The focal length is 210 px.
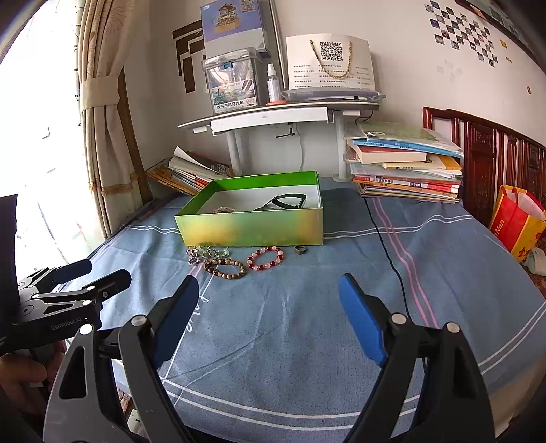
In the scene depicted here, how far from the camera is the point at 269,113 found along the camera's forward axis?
37.7 centimetres

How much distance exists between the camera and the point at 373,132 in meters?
0.414

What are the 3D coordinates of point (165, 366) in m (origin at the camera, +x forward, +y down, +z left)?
(0.184, 0.175, 0.125)

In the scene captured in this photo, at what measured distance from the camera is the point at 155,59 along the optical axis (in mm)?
554

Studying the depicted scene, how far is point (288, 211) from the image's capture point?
337mm

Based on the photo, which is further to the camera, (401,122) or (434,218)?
(401,122)

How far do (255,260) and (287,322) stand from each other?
13.6 centimetres

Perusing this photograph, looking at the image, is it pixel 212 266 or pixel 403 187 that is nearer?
pixel 212 266

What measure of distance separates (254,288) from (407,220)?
1.105ft

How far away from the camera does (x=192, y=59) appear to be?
0.557 m

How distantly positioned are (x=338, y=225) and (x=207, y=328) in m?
0.304

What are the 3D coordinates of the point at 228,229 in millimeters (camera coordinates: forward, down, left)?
(370, 15, 74)

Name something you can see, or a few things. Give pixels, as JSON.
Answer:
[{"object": "small dark ring", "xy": [300, 249]}]

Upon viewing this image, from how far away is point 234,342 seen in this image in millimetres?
217

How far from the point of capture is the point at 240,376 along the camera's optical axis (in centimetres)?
17.6

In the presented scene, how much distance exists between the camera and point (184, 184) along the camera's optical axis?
64.6 centimetres

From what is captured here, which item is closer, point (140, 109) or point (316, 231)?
point (316, 231)

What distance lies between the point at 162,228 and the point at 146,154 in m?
0.329
